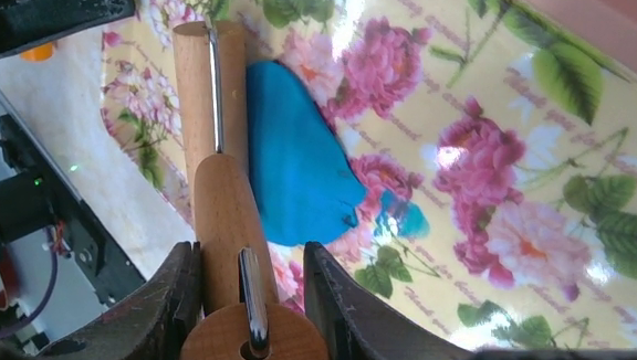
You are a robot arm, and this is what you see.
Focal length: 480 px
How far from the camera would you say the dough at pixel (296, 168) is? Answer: Depth: 224 mm.
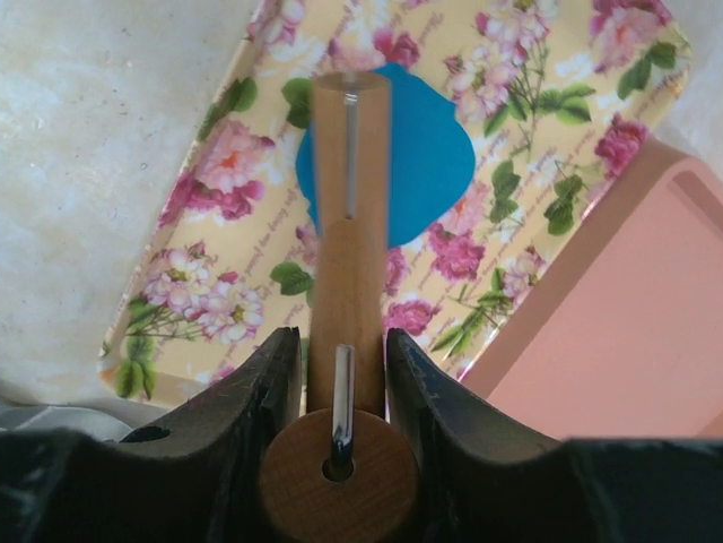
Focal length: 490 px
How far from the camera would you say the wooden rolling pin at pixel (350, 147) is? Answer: Depth: 183 mm.
